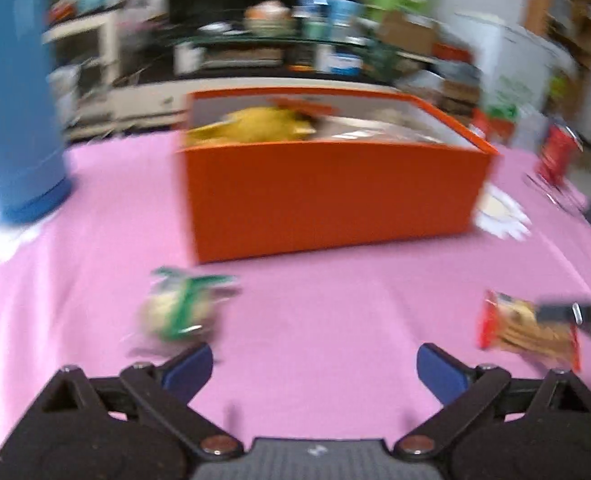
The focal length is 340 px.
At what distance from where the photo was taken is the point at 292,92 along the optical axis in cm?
36.4

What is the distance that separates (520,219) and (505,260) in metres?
0.12

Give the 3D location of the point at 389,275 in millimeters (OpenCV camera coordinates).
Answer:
(81, 30, 281)

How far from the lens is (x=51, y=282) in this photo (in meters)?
0.24

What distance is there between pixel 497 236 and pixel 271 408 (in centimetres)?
31.5

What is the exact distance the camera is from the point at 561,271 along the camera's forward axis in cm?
30.4

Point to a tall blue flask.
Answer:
(11, 100)

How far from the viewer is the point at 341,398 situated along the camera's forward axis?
0.19 metres

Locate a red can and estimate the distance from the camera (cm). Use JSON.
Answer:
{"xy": [555, 154], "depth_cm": 46.6}

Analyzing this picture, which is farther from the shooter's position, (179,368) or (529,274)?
(529,274)

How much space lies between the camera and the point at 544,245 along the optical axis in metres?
0.34

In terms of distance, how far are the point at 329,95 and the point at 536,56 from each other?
198.6cm

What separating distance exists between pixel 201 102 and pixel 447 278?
0.32 metres

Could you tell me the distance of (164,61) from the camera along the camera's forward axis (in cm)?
146.2

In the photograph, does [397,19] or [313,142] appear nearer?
[313,142]

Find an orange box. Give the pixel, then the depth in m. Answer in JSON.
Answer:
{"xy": [331, 199], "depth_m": 0.262}

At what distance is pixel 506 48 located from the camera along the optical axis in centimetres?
139.4

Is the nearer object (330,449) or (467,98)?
(330,449)

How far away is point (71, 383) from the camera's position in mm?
75

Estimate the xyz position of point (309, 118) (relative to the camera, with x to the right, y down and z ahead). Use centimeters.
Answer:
(1.2, -11.5, 30.5)
